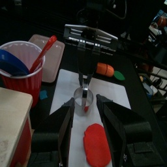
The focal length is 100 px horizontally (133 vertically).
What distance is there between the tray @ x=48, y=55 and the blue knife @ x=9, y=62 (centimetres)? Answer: I'd say 27.2 centimetres.
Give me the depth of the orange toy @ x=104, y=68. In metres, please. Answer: Its depth is about 0.402 metres.
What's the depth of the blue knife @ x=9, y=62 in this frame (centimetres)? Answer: Roughly 14.2 centimetres.
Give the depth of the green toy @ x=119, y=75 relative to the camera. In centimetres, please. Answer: The camera is 43.0 centimetres from the green toy @ x=119, y=75.
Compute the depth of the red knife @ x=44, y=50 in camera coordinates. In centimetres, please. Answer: Looks like 16.5 centimetres.
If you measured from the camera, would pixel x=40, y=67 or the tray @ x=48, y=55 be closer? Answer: Pixel x=40, y=67.
